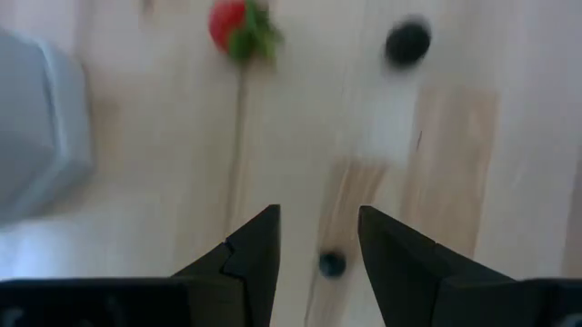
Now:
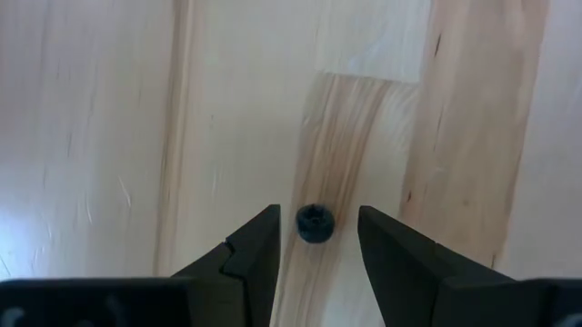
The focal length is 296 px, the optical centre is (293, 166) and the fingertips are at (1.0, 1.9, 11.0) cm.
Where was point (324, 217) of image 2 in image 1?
[339, 260]
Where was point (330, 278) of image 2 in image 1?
[343, 304]
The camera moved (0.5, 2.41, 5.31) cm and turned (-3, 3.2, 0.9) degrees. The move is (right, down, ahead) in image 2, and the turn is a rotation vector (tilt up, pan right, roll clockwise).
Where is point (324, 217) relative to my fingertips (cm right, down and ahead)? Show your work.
Same point in image 1: (339, 260)
Lens distortion: small
Without the rotation = (339, 260) rotated by (3, -3.2, -0.9) degrees = (323, 242)
Parallax in y = 242 - 217 = 25 px
Pixels from centre = 242 - 166 = 76 px
Depth = (focal length · move down - pixels from centre · move ahead) / parallax = (296 · 2.41 - 76 · 5.31) / 25 = (713.36 - 403.56) / 25 = 309.8 / 25 = 12.4 cm
Right of the camera = (x - centre x) · depth / focal length = (324 - 293) · 12.4 / 296 = 1.3 cm
Down from the camera = (y - centre y) · depth / focal length = (217 - 166) · 12.4 / 296 = 2.1 cm
Offset = (right, down, depth) - fingertips = (1.3, 2.1, 12.4) - (1.0, 1.9, 11.0) = (0.3, 0.2, 1.4) cm
Between the fingers? maybe
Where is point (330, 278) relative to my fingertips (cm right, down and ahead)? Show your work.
Same point in image 1: (343, 304)
Lens distortion: small
Without the rotation = (343, 304) rotated by (3, -3.2, -0.9) degrees = (327, 284)
Parallax in y = 284 - 278 = 6 px, too small to triangulate
Depth by eye ≈ 12.3 cm
Right of the camera = (x - centre x) · depth / focal length = (330 - 293) · 12.3 / 296 = 1.5 cm
Down from the camera = (y - centre y) · depth / focal length = (278 - 166) · 12.3 / 296 = 4.7 cm
Offset = (right, down, depth) - fingertips = (1.5, 4.7, 12.3) - (1.0, 1.9, 11.0) = (0.5, 2.8, 1.3) cm
Between the fingers? no
